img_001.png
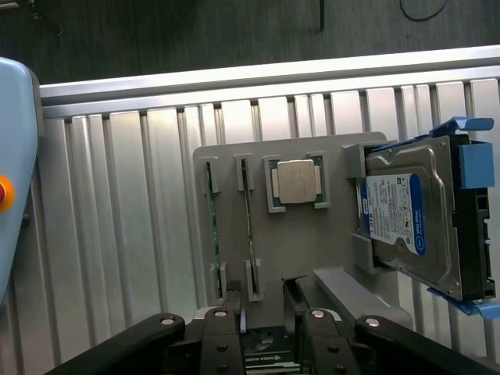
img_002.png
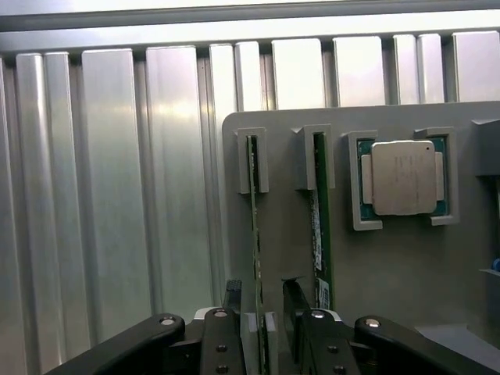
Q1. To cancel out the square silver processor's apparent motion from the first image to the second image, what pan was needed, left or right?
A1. right

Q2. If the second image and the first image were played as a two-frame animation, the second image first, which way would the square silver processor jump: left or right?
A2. left

